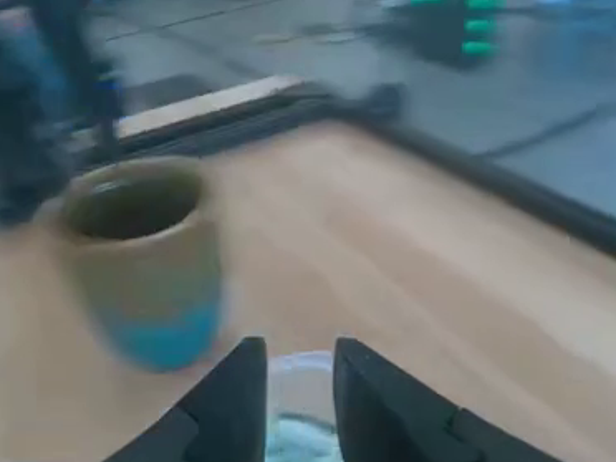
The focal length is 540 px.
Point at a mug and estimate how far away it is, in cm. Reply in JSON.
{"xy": [136, 217], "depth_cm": 34.7}
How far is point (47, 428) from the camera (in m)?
0.325
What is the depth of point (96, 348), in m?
0.378
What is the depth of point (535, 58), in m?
3.185
